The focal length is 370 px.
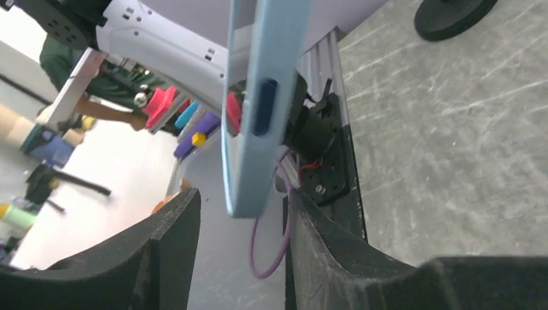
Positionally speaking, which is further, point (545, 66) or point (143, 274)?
point (545, 66)

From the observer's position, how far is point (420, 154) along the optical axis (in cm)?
41.1

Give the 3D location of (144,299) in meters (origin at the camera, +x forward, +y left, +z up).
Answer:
(0.075, 0.027, -0.030)

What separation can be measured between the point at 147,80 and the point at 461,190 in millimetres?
1324

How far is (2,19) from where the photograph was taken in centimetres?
267.2

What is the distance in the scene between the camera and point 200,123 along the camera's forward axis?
0.96m

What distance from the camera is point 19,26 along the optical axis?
274.6 centimetres

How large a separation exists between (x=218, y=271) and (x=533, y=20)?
0.52 meters

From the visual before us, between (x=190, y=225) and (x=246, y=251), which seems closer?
(x=190, y=225)

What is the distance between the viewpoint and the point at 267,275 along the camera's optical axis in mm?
472

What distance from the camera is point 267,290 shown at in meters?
0.47

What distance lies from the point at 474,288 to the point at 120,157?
9.950 feet

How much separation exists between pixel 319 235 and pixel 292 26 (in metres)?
0.05

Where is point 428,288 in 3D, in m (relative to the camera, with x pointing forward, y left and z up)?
(0.034, -0.014, -0.012)

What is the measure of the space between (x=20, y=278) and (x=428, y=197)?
1.249 feet

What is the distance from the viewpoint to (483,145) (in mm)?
358

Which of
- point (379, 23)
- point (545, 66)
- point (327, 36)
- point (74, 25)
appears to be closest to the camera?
point (545, 66)

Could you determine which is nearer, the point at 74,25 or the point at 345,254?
the point at 345,254

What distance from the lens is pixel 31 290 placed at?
42mm

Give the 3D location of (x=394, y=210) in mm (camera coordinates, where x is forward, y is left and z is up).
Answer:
(396, -127, -58)

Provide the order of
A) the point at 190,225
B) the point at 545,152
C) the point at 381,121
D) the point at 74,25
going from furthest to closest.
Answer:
1. the point at 381,121
2. the point at 74,25
3. the point at 545,152
4. the point at 190,225

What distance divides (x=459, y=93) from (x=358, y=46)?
0.25 metres

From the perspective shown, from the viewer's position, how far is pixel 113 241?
0.09m
